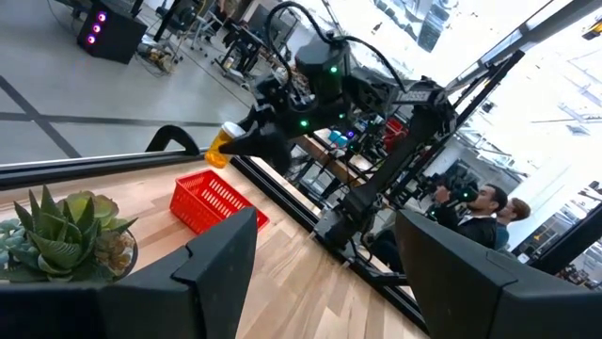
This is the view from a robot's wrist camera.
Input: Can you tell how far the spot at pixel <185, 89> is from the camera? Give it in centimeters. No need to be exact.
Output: 392cm
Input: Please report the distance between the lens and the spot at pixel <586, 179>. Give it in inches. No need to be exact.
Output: 140in
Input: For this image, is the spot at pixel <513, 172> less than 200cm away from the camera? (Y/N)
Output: N
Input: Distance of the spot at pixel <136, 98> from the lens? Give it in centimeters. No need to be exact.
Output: 284cm
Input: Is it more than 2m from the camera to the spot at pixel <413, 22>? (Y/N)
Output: Y
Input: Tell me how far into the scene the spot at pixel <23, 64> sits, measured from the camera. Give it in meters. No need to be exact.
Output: 2.12m
